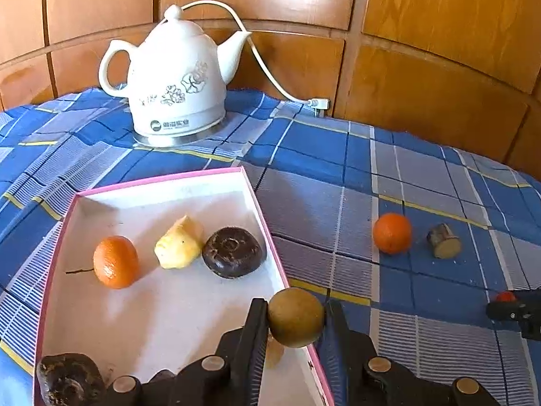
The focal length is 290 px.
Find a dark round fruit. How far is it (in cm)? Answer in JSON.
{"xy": [231, 252], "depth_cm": 22.1}
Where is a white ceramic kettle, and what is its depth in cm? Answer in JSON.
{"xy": [178, 75], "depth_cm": 32.0}
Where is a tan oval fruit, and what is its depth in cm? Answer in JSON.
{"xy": [295, 312], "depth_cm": 10.9}
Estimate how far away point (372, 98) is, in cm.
49.4
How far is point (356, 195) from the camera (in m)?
0.340
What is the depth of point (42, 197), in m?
0.253
